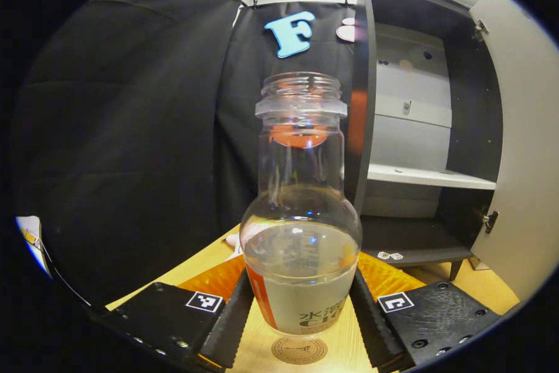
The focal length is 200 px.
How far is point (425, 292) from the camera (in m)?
0.066
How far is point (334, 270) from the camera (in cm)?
7.9
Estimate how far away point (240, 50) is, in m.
0.746
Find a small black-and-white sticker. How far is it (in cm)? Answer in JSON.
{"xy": [205, 302], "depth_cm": 6.2}
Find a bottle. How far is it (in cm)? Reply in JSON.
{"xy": [301, 222], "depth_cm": 8.1}
